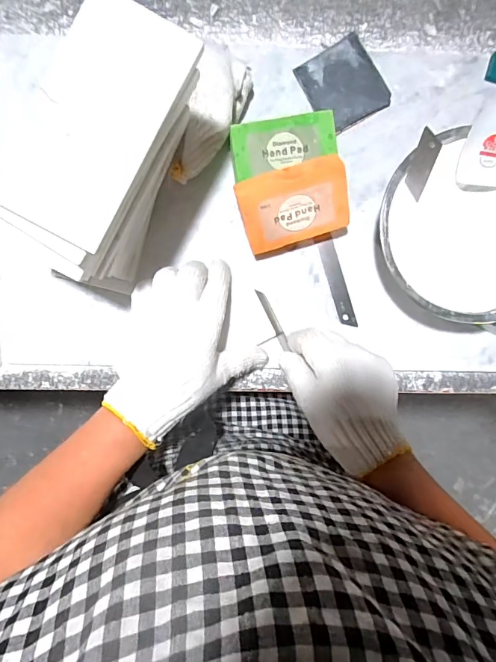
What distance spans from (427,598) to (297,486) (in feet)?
0.268

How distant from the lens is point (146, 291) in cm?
37.9

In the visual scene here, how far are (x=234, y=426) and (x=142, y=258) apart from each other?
0.739 feet

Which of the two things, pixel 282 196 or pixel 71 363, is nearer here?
pixel 282 196

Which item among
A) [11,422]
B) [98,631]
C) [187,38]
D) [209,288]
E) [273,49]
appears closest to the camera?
[98,631]

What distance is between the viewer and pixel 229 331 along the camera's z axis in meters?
0.415

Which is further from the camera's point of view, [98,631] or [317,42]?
[317,42]

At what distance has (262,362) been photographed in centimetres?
41.4

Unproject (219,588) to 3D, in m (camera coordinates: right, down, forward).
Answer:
(-0.011, 0.099, 0.166)

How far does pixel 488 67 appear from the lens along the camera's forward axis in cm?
42.0

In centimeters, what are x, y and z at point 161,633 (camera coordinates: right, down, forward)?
(-3.1, 10.7, 15.3)

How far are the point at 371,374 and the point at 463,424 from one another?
1.029 metres

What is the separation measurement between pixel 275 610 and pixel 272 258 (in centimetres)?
31.7

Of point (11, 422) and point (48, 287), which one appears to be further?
point (11, 422)

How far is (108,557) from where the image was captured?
187mm

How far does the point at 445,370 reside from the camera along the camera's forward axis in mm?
436

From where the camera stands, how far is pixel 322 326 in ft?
1.385

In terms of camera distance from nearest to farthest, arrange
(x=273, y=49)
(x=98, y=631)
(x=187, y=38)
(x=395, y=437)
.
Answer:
1. (x=98, y=631)
2. (x=187, y=38)
3. (x=395, y=437)
4. (x=273, y=49)

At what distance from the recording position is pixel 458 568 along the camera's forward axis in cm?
20.9

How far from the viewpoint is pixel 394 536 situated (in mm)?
214

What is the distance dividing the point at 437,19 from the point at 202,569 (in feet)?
1.698

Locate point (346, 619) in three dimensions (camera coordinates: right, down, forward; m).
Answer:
(0.035, 0.102, 0.154)

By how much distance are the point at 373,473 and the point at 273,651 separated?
0.699 ft
